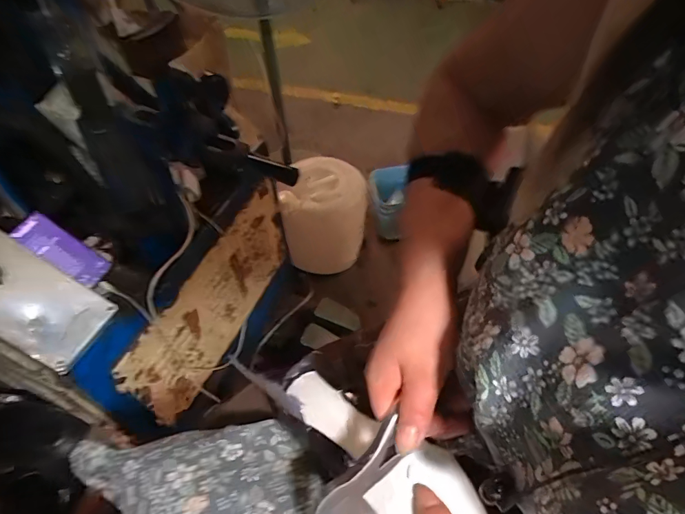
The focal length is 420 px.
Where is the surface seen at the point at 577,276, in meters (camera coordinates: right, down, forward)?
(0.109, 0.009, 0.194)

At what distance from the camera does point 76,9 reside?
2.396ft

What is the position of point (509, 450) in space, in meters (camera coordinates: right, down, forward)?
(0.093, 0.108, 0.234)

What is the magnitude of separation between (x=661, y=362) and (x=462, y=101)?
310 millimetres

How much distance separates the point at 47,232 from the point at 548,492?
2.685 ft

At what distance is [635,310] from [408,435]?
176 millimetres

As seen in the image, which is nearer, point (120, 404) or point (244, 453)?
point (244, 453)

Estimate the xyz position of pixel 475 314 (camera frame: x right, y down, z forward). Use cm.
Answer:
(8.3, 3.6, 26.3)

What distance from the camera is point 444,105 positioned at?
40.2 centimetres

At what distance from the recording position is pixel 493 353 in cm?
22.5

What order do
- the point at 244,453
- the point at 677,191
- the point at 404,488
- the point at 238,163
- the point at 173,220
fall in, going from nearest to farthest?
the point at 677,191 < the point at 404,488 < the point at 244,453 < the point at 238,163 < the point at 173,220

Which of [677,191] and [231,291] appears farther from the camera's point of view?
[231,291]

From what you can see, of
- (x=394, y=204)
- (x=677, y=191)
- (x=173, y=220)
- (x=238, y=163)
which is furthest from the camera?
(x=394, y=204)

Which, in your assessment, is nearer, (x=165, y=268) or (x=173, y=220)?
(x=165, y=268)

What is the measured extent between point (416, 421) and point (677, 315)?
18.2 centimetres

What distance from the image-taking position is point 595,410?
0.175 meters

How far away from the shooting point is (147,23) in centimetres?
125.7

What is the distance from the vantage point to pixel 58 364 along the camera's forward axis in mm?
634

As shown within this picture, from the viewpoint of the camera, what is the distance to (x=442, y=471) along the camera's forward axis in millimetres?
310

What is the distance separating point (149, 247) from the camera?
3.104 ft

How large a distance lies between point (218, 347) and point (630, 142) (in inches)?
39.15

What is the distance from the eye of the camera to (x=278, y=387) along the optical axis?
1.375 ft

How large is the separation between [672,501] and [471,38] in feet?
1.217
